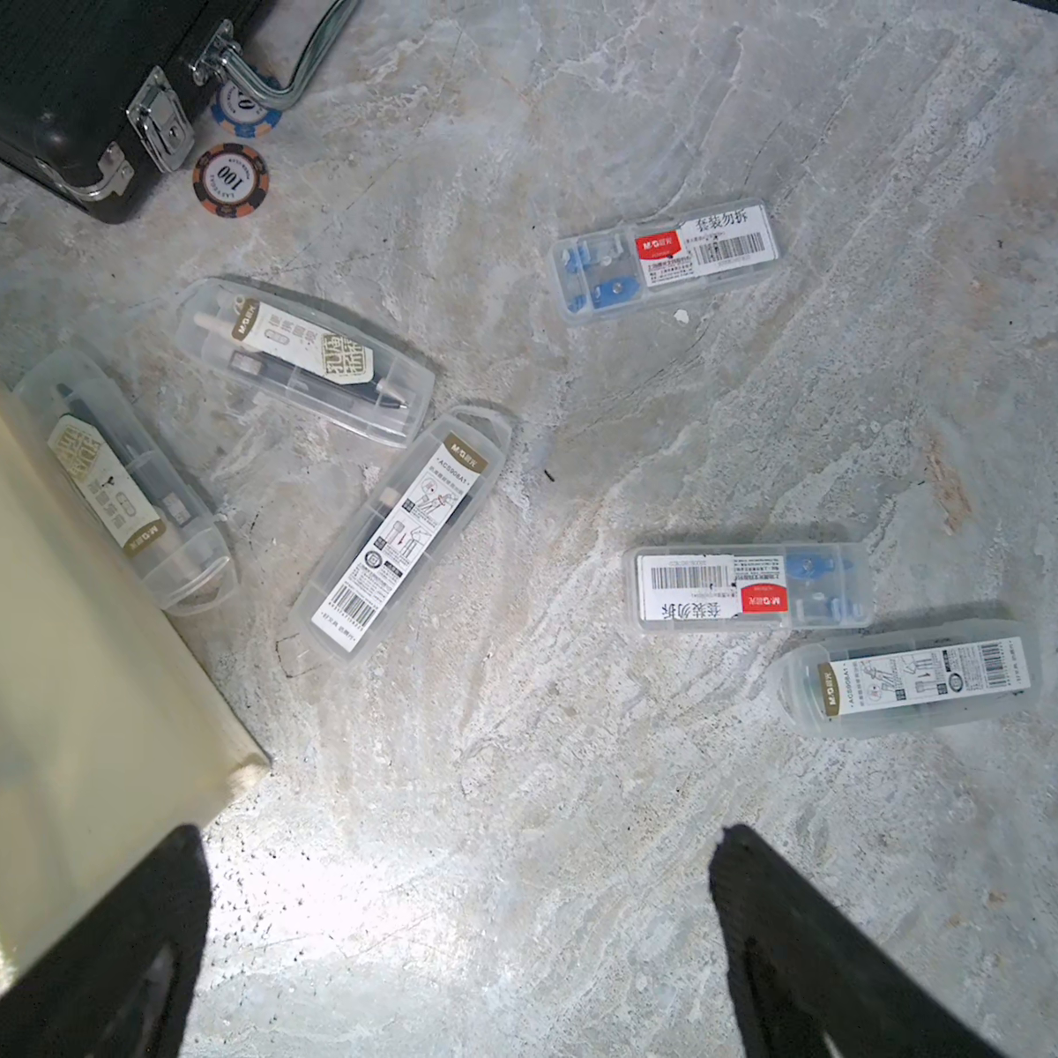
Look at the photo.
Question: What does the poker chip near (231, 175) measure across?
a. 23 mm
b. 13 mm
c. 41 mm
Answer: c

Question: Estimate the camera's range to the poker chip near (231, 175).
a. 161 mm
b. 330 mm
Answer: b

